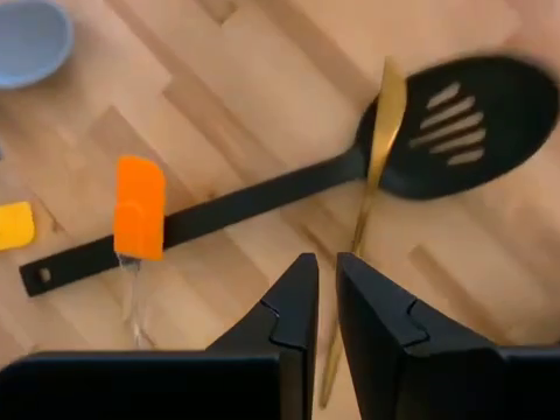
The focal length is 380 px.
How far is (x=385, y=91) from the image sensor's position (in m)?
0.219

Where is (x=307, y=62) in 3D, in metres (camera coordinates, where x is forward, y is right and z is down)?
(0.229, 0.017, -0.090)

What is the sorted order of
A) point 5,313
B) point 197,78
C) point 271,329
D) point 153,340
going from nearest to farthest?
point 271,329 → point 197,78 → point 153,340 → point 5,313

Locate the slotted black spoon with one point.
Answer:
(475, 111)

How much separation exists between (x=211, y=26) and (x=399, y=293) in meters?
0.220

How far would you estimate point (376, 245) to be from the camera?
0.751ft

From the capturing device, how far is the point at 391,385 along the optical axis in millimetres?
64

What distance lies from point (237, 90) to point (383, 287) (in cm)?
19.0

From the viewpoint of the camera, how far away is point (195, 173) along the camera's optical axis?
0.249m

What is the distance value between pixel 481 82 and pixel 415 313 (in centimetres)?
18.7

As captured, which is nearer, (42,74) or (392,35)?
(392,35)

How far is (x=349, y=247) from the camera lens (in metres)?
0.232

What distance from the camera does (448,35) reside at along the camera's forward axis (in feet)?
0.693

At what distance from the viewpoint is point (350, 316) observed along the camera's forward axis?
89 mm

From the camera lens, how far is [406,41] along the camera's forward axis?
0.216 metres

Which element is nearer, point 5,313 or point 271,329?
point 271,329

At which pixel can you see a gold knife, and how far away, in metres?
[373, 152], 0.219 metres

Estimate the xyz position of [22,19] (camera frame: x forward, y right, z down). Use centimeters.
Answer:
(24.8, -16.5, -12.2)

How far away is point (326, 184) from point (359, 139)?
3.4 centimetres
